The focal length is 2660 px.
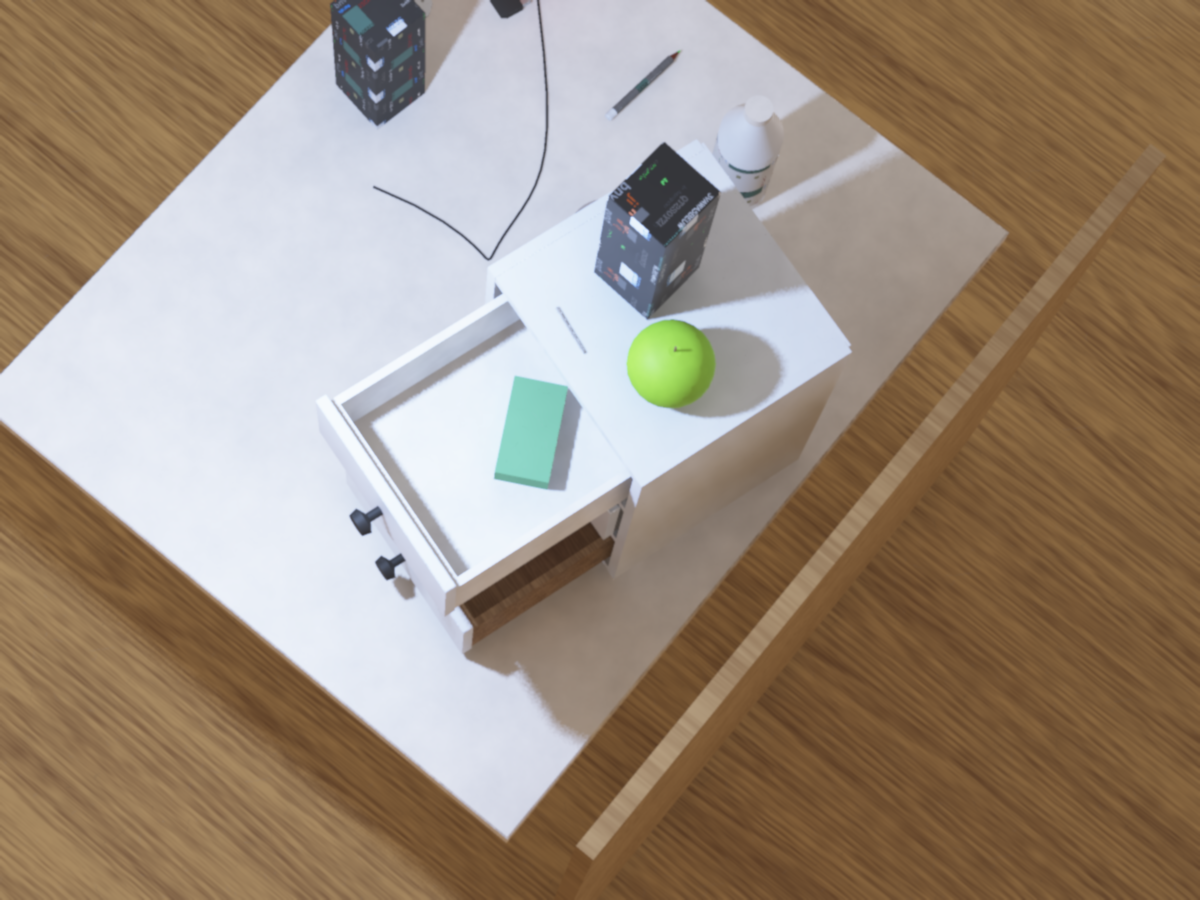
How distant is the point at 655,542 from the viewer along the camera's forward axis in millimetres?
2799

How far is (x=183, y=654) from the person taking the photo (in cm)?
346.4

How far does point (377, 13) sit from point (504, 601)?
0.627 meters

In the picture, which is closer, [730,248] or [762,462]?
[730,248]

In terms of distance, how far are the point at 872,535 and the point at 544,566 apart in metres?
0.362

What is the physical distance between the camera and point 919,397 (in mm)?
3629

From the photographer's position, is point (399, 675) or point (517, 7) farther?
point (517, 7)

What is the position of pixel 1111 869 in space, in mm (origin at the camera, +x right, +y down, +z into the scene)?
(665, 545, 3465)

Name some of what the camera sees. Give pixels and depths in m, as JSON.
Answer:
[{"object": "block", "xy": [530, 432], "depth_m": 2.588}]

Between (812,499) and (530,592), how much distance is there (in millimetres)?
920

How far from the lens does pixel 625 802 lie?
95.31 inches

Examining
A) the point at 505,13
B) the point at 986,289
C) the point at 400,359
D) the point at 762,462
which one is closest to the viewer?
the point at 400,359

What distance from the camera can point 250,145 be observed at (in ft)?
9.684

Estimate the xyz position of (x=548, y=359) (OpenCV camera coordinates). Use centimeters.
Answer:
(-5.1, -9.0, 263.8)

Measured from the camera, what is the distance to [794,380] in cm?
252.5

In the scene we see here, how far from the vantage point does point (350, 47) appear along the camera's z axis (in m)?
2.829

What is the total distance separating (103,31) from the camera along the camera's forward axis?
370.1cm

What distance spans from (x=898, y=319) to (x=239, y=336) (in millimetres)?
723
